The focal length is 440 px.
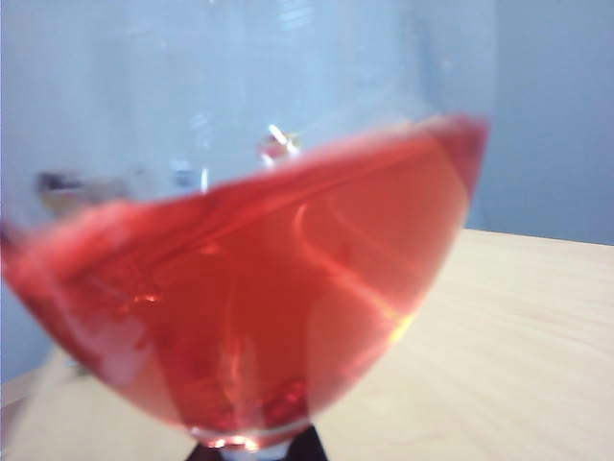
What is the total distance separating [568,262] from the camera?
590 mm

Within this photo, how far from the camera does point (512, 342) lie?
0.460 m

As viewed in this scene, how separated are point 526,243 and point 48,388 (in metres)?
0.838

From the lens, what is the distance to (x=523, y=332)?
0.472m

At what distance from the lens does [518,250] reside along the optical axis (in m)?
0.685

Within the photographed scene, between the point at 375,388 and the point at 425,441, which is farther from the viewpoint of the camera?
the point at 375,388

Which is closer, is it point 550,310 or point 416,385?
point 416,385

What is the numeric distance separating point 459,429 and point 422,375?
3.57 inches

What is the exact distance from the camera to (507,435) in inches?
13.60

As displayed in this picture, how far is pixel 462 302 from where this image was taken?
0.579 meters

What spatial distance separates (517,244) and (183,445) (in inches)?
22.25

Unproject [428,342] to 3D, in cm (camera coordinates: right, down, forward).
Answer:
(13.6, 13.3, 51.3)

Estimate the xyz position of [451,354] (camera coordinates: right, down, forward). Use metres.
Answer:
(0.150, 0.136, 0.474)

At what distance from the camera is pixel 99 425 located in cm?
57.2

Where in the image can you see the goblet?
(250, 289)

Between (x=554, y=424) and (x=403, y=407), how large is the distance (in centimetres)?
12.9

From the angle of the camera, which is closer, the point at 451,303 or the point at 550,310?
the point at 550,310

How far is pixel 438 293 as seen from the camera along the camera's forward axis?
24.69 inches
